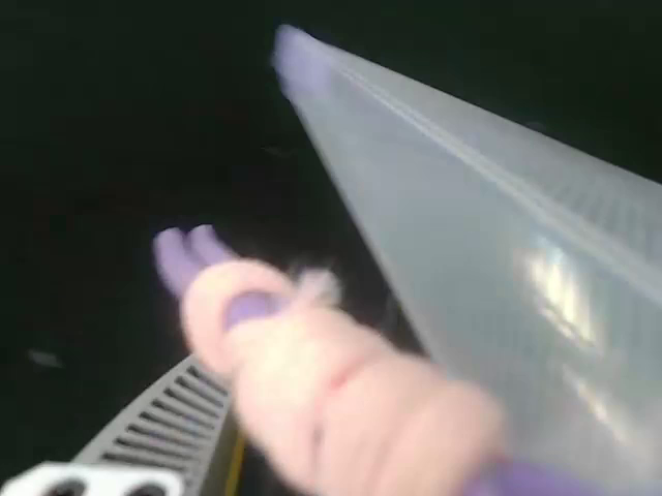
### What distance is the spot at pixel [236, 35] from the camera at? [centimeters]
About 31.3 centimetres.

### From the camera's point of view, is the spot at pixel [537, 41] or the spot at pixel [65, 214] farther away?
The spot at pixel [537, 41].

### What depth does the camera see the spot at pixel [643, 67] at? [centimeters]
About 28.4 centimetres.

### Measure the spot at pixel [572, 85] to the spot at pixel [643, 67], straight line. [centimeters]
About 4.9 centimetres.

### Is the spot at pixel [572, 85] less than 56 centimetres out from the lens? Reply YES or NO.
YES.

